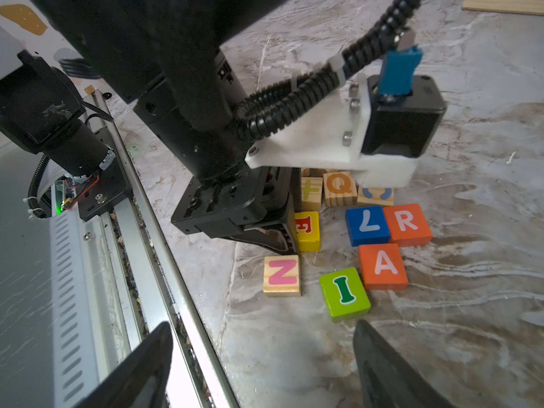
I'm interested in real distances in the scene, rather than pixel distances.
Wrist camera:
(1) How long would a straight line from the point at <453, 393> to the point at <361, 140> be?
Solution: ~156 millimetres
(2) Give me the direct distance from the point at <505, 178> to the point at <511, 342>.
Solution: ~132 millimetres
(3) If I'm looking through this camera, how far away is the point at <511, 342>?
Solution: ~152 millimetres
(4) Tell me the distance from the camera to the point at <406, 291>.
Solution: ~179 millimetres
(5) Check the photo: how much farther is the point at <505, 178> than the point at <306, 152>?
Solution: ~93 millimetres
